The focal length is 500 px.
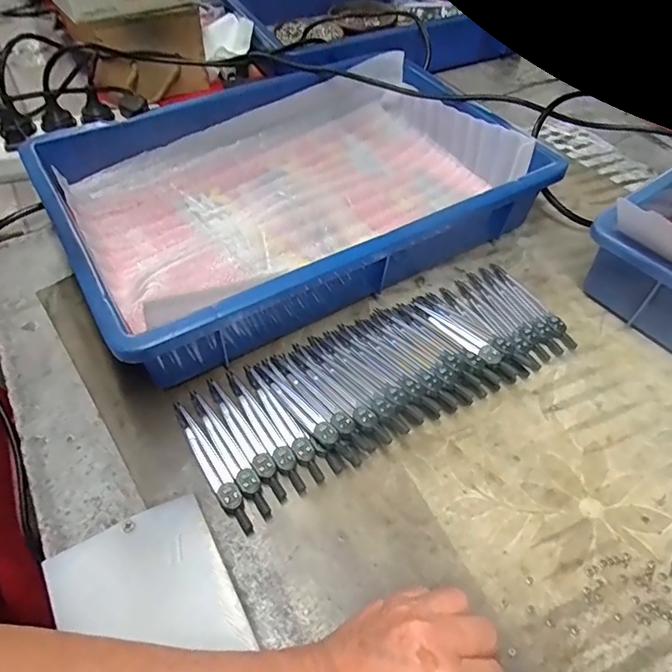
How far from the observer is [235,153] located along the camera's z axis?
541 mm

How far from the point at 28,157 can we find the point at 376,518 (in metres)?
0.407

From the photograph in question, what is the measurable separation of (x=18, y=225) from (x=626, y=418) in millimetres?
559

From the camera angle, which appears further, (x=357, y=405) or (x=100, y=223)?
(x=100, y=223)

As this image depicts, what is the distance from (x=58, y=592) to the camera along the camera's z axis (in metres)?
0.287

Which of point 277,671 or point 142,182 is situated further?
point 142,182

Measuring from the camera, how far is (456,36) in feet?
2.210

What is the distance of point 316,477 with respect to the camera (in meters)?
0.347

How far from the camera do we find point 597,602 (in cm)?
30.7

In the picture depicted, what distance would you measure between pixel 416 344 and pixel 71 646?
0.963ft

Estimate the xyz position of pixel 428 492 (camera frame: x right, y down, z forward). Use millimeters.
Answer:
(64, 108, 348)

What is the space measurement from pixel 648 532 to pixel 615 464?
4.8cm

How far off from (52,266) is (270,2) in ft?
1.978

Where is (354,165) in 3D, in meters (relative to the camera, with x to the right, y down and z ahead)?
(0.021, -0.188, 0.553)

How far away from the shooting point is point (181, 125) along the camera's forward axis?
53.0 centimetres

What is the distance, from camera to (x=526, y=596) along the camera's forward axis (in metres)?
0.308

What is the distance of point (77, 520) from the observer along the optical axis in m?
0.321

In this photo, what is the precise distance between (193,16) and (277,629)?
2.072ft

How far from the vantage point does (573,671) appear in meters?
0.284

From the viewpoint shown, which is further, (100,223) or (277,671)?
(100,223)

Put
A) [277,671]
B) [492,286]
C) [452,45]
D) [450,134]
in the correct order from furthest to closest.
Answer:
[452,45]
[450,134]
[492,286]
[277,671]

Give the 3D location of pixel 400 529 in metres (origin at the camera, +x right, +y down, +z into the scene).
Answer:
(0.042, 0.128, 0.331)

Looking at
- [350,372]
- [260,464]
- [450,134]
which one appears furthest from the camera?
[450,134]
